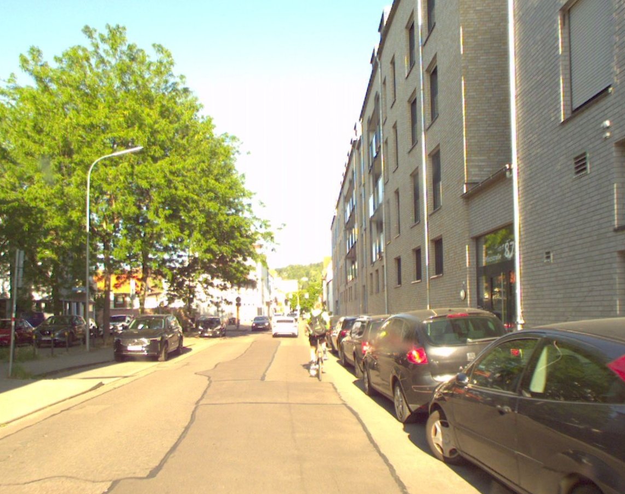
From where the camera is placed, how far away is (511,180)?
12686mm

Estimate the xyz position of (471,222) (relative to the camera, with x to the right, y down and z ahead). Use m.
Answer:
(4.12, -0.57, 14.98)

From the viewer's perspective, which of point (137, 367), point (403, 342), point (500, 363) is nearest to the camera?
point (500, 363)

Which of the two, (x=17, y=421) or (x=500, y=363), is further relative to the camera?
(x=17, y=421)

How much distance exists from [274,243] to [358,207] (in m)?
9.86

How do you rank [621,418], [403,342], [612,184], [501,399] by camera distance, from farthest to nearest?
[612,184]
[403,342]
[501,399]
[621,418]

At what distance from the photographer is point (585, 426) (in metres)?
3.19

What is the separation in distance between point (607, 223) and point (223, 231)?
22796 mm

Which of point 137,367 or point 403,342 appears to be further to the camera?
point 137,367

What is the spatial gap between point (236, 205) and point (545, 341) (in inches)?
1293

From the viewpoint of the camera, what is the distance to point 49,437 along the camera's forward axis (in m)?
6.52

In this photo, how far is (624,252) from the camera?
8.72m

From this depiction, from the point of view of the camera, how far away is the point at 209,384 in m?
11.7

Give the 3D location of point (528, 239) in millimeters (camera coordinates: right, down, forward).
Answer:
(4346, -77, 11611)

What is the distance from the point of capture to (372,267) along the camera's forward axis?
107 feet

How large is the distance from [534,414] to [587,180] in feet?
22.7

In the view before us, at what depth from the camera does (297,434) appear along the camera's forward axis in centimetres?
647

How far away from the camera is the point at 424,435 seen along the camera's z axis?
6760mm

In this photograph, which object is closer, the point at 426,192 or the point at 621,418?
the point at 621,418

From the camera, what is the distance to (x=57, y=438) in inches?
254

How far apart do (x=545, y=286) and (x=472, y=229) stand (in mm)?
4408

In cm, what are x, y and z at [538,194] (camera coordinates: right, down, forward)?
(436, -95, 1126)

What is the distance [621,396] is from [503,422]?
4.29 feet
